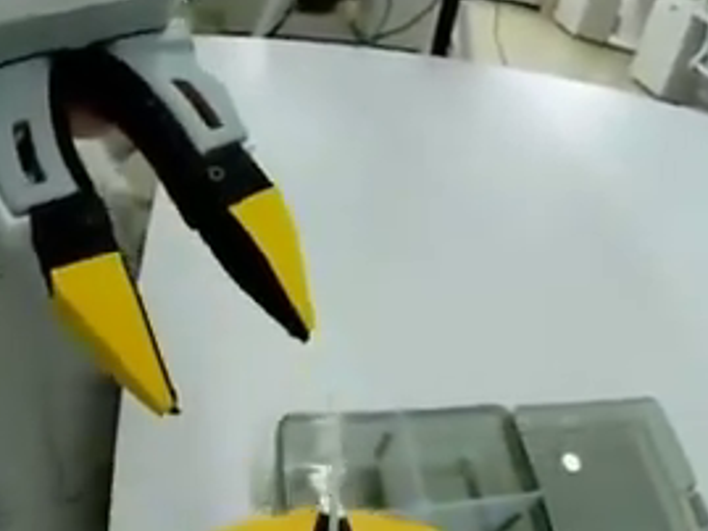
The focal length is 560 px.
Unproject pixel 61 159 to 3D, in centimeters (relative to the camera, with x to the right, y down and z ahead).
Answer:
(-8.7, -3.2, 14.8)

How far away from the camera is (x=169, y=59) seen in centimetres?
18.7

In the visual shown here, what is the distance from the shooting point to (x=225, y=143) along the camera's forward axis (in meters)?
0.182

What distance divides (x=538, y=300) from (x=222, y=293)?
0.763ft

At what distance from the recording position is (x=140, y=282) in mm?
355

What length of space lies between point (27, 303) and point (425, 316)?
0.820ft

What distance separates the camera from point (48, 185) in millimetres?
143

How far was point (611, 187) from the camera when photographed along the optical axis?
1.896ft

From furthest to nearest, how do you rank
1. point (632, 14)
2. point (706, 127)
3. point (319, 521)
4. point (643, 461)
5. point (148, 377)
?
point (632, 14)
point (706, 127)
point (643, 461)
point (148, 377)
point (319, 521)

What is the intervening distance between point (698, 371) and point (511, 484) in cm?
23.2

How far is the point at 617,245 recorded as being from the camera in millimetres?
489

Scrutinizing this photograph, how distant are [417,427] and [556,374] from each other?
14.2 centimetres

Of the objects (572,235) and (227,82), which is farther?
(227,82)

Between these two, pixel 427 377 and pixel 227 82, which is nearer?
pixel 427 377

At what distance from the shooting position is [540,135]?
0.645 metres

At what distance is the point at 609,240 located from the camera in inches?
19.51

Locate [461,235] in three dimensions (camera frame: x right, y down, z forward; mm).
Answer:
(89, -25, 455)

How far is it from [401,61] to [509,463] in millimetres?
626

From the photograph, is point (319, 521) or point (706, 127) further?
point (706, 127)

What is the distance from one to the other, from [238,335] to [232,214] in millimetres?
178

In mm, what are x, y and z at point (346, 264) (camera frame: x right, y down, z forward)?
(-6, -1, 404)

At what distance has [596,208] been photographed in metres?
0.534

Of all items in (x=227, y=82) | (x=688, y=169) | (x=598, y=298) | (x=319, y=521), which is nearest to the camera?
(x=319, y=521)
